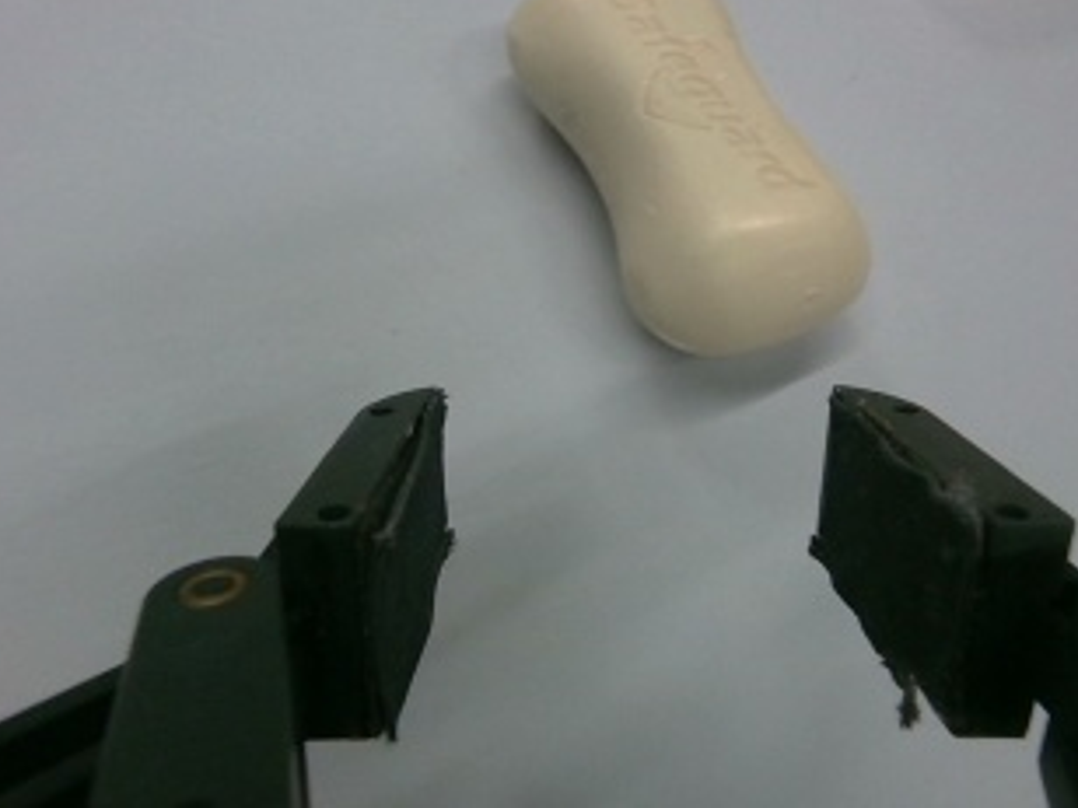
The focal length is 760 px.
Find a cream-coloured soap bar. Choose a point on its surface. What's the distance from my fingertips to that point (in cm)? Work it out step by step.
Where the fingertips would meet: at (639, 439), depth ≈ 11.4 cm
Cream-coloured soap bar: at (740, 239), depth ≈ 14.1 cm
Forward = object depth - fingertip depth = 14.1 - 11.4 = 2.7 cm
Right of the fingertips ≈ 2.1 cm
Down from the fingertips ≈ -3.5 cm
Distance = √(forward² + right² + down²) = √(2.7² + 2.1² + (-3.5)²) = 4.9 cm
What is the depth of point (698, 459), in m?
0.152
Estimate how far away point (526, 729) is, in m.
0.129
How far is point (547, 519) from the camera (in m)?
0.143
